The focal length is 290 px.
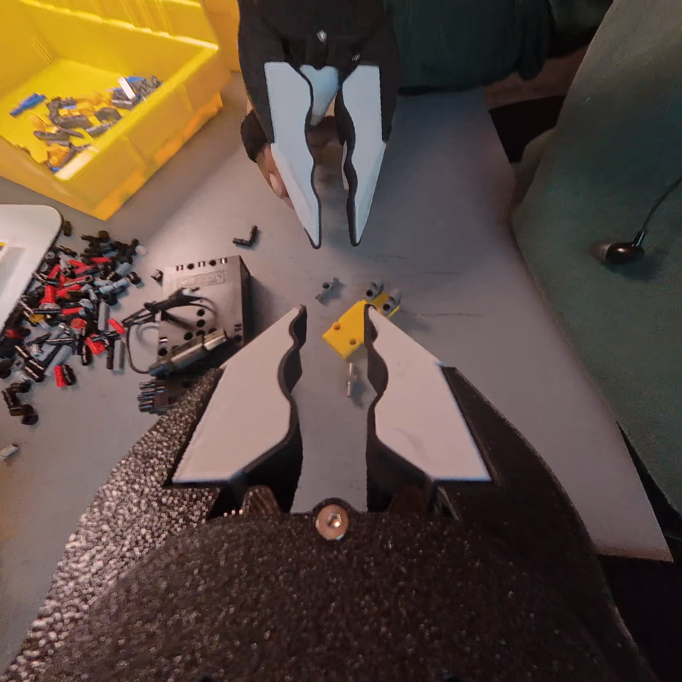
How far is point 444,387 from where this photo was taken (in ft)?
0.289

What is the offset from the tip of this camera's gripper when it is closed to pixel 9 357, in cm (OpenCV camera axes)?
(-24.7, 2.6, 6.0)

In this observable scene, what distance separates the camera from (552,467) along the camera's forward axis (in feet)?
0.558

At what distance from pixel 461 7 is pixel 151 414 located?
413mm

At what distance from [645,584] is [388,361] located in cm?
17.5

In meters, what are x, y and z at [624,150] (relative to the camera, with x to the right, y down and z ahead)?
(0.153, -0.103, 0.155)

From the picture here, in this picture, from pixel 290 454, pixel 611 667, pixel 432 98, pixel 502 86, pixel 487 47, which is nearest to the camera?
pixel 611 667

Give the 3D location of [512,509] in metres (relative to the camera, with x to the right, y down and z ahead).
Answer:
(0.035, 0.034, 0.058)

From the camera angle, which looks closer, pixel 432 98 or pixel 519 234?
pixel 519 234

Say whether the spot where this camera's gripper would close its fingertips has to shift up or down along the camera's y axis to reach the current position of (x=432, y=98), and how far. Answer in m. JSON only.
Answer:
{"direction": "up", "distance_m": 0.250}

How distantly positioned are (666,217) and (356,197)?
0.527ft

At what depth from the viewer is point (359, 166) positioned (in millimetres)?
182

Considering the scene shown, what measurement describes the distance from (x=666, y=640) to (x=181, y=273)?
1.062ft

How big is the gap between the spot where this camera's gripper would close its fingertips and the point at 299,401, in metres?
0.073

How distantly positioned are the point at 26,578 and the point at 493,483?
0.831 ft

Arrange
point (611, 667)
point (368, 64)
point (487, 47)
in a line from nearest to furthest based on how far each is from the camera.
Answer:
point (611, 667), point (368, 64), point (487, 47)

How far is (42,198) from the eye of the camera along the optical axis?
27.9 cm

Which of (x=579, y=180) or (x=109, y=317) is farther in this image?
(x=109, y=317)

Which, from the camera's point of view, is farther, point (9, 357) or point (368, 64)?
point (9, 357)

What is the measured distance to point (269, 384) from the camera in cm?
8.9

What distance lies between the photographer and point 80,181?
21.9 centimetres

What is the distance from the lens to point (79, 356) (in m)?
0.212

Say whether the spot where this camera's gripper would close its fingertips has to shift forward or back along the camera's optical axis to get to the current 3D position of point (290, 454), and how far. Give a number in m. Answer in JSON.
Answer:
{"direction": "back", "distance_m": 0.081}

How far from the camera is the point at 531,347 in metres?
0.199

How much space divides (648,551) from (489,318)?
15.1cm

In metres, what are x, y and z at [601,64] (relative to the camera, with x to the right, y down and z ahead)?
(0.151, -0.160, 0.165)

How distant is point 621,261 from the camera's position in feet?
0.513
